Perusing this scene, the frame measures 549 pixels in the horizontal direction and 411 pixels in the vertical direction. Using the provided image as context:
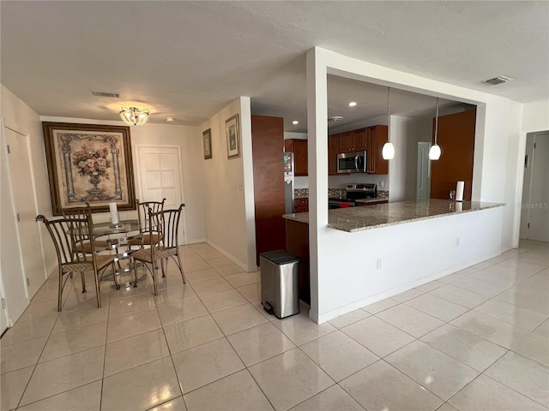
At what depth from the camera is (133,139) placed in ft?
15.6

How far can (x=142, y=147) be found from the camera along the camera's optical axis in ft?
15.9

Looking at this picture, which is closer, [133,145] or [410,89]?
[410,89]

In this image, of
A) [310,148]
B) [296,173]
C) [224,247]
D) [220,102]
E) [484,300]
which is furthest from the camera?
[296,173]

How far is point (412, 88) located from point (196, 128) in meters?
3.84

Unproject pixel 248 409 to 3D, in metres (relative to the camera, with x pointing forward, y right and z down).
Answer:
(1.54, -0.15, 1.19)

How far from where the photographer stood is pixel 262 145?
12.7 feet

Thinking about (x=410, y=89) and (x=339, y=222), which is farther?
(x=410, y=89)

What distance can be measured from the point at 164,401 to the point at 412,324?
2026 mm

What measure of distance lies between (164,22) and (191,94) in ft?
4.98

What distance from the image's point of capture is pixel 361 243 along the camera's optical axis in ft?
8.55

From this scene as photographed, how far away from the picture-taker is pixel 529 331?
2215mm

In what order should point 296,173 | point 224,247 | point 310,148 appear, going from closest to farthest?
point 310,148
point 224,247
point 296,173

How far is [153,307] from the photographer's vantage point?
9.14ft

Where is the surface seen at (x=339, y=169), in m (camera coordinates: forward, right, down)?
(5.57, 1.36, -0.76)

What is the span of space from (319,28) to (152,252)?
280 centimetres

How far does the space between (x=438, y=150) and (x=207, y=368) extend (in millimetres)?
3472

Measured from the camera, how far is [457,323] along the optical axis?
2352 mm

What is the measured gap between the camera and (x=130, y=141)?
4.71 meters

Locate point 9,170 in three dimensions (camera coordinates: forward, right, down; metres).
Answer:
(2.75, -2.75, -0.36)

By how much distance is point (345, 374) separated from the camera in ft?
5.87

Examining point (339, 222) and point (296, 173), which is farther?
point (296, 173)

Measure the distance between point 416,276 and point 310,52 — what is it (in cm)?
268
